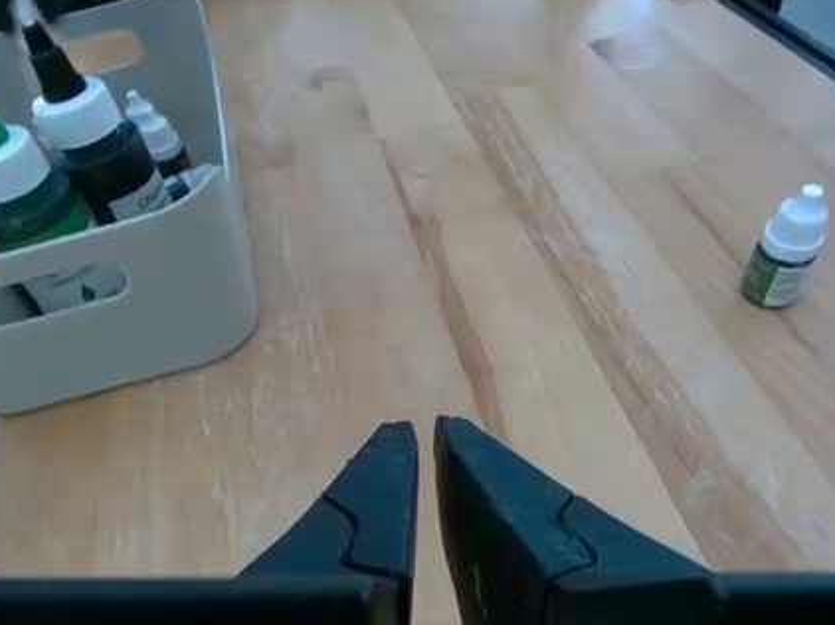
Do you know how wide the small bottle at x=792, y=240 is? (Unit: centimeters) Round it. To grasp the small bottle at x=792, y=240, the gripper must open about 2 cm.
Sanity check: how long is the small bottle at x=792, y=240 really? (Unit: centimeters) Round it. Along its longest axis, the small bottle at x=792, y=240 measures 5 cm.
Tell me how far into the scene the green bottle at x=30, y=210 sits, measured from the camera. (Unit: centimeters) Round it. The scene depth at the green bottle at x=30, y=210 is 22 cm.
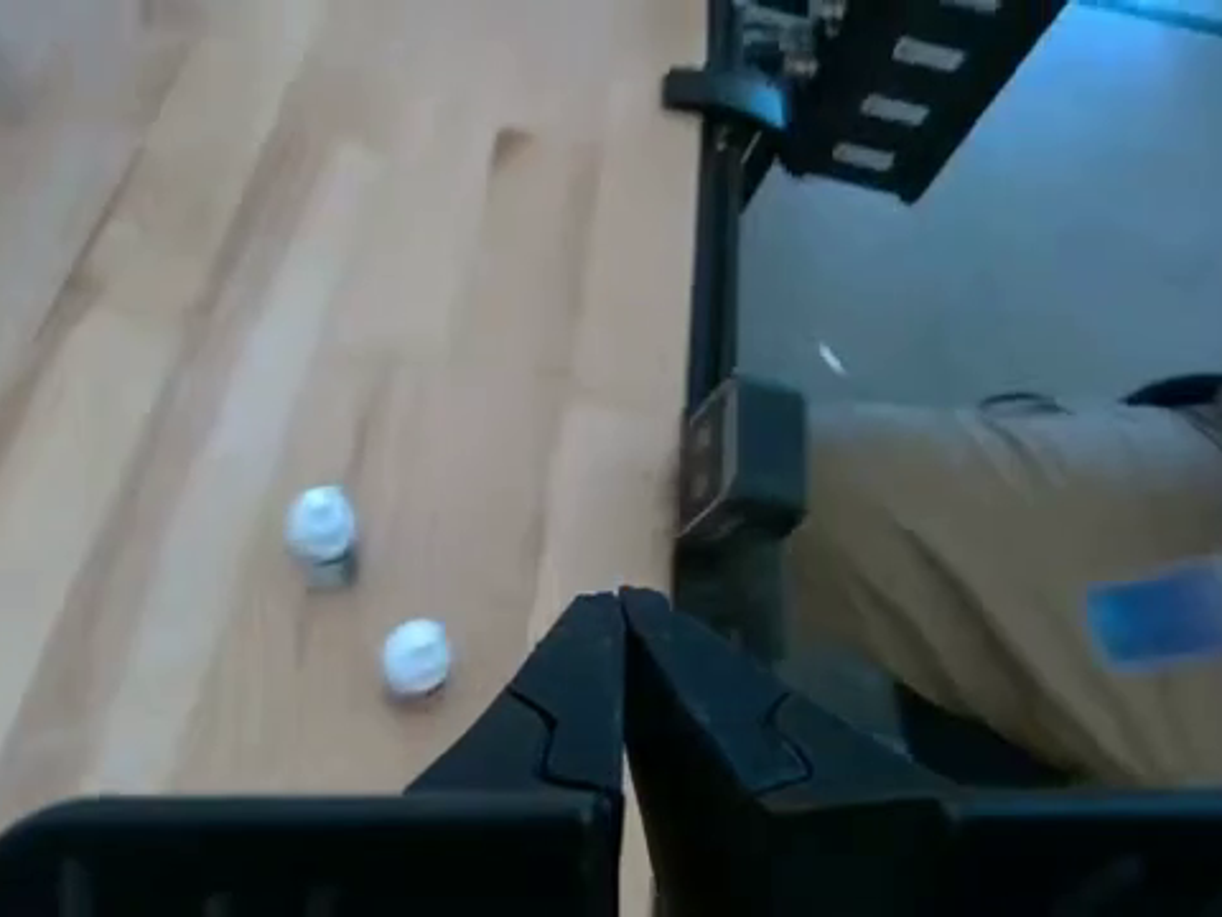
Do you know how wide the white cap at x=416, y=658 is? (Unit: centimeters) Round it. To grasp the white cap at x=416, y=658, the gripper must open about 2 cm.
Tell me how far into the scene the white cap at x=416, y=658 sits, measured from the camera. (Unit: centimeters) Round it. The scene depth at the white cap at x=416, y=658 is 22 cm.
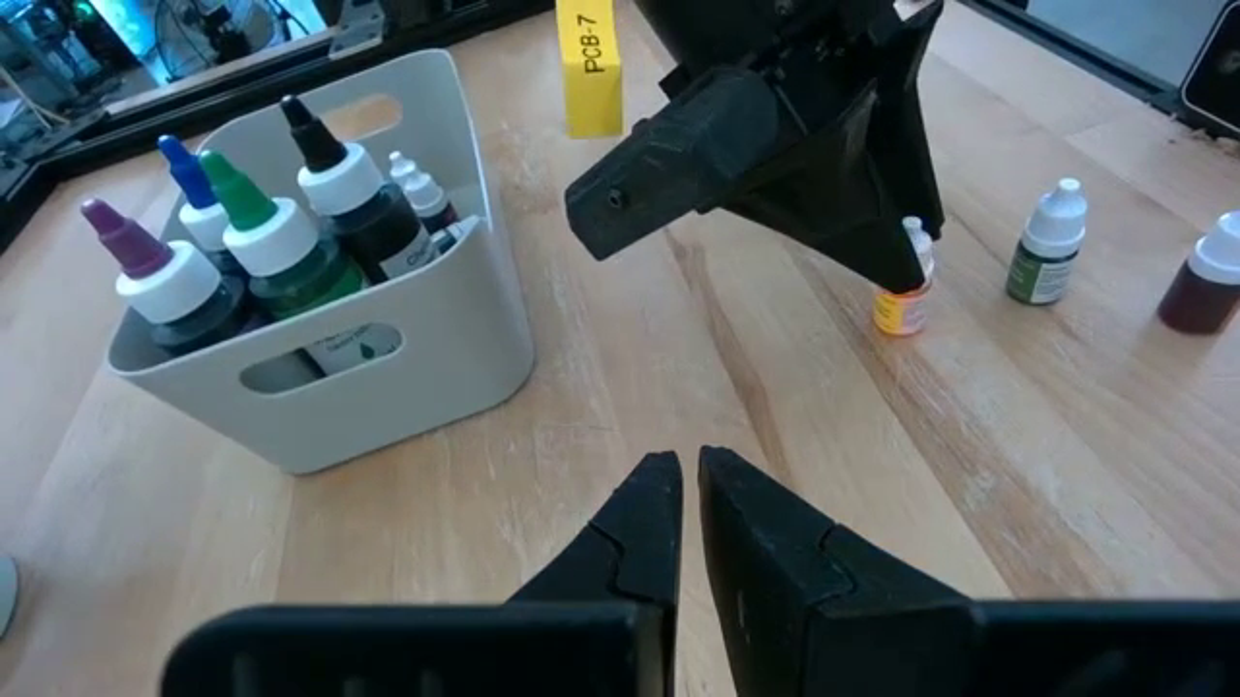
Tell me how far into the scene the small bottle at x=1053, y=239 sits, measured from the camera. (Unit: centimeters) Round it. The scene depth at the small bottle at x=1053, y=239 is 21 cm.
